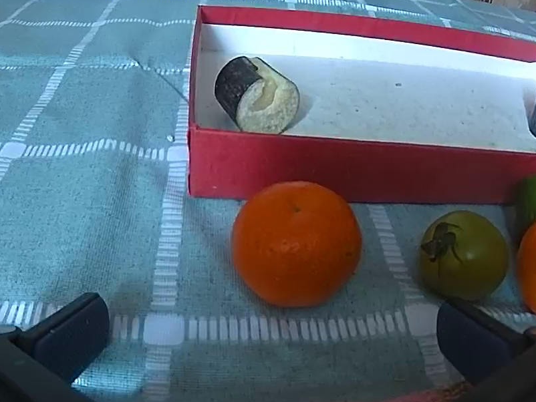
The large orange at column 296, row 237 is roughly 4.2 centimetres across.
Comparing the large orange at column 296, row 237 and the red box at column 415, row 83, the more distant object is the red box.
